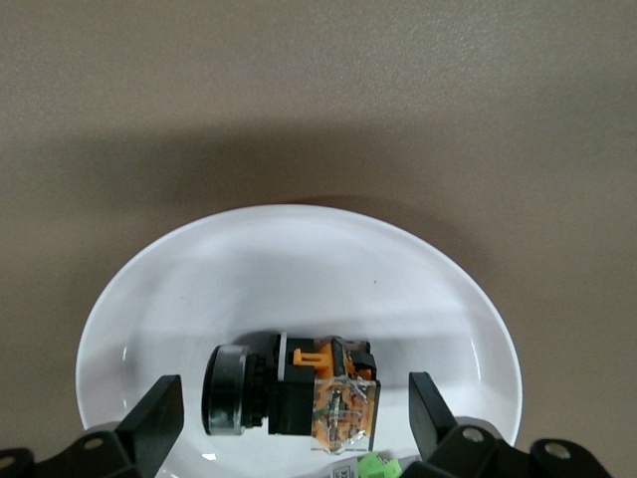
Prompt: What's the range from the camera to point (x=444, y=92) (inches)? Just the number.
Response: 5

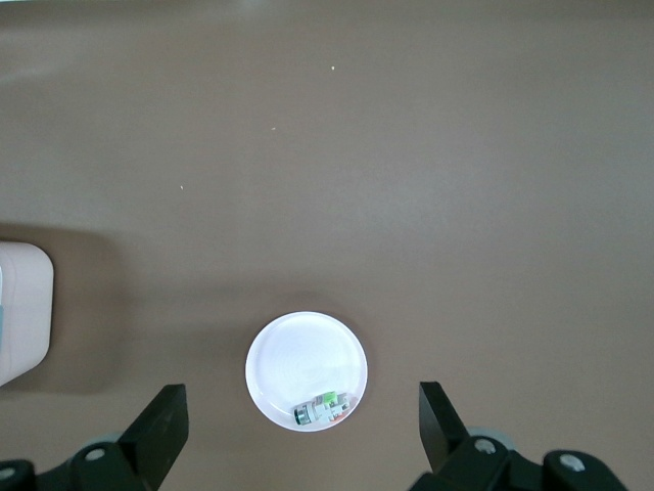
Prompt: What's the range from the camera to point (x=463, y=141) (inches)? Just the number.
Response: 24

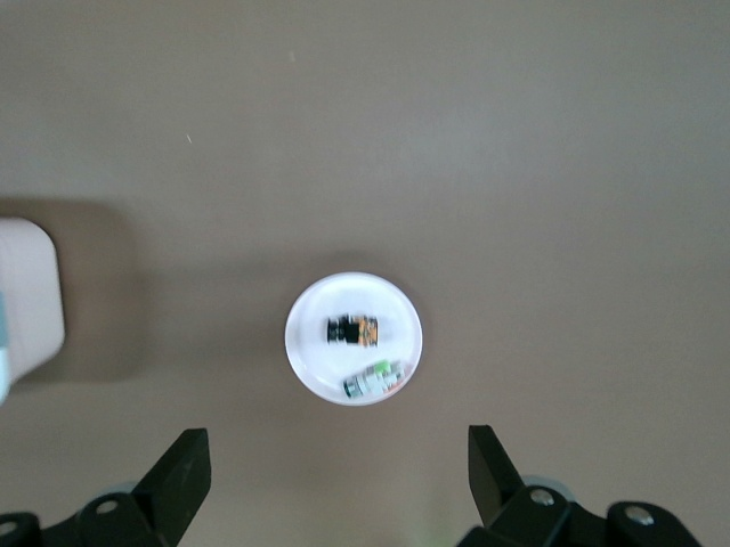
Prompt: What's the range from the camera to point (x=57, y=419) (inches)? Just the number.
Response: 25

